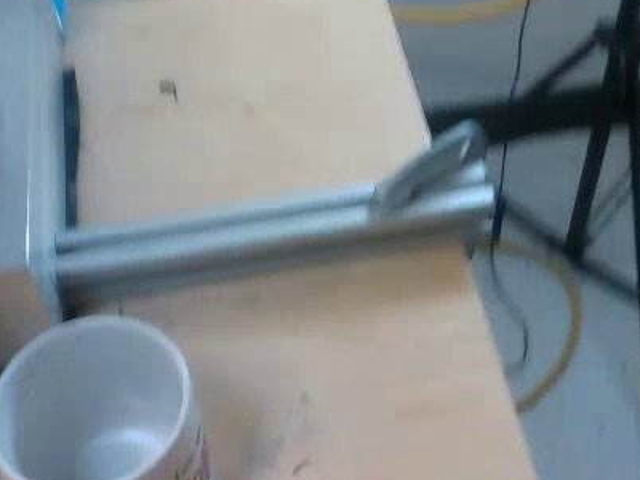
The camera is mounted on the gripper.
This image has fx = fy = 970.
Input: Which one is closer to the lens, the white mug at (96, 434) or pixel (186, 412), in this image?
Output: pixel (186, 412)
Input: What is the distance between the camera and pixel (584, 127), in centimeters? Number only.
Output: 162.8
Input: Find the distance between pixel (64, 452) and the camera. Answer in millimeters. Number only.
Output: 432
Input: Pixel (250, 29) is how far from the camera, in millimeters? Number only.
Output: 677
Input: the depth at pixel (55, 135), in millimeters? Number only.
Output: 575
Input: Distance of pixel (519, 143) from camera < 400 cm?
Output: Yes
